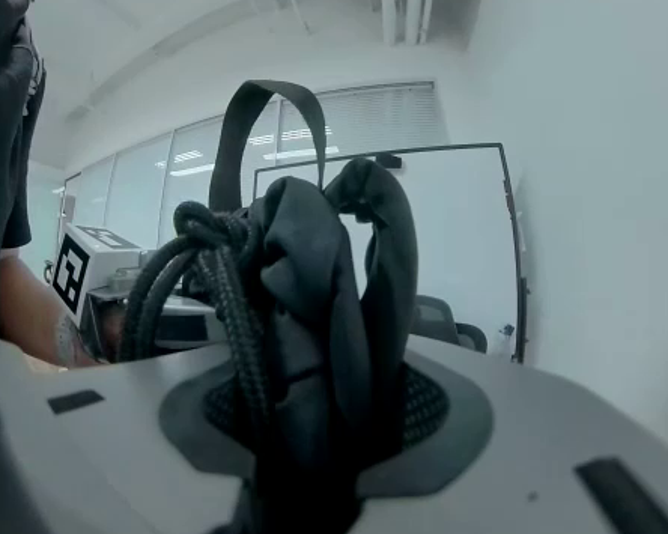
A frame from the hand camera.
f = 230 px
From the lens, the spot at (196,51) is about 57 in away.
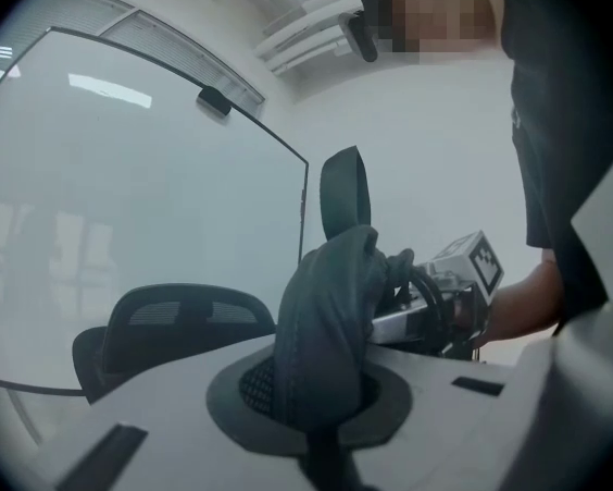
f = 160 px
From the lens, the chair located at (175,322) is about 10 in away.
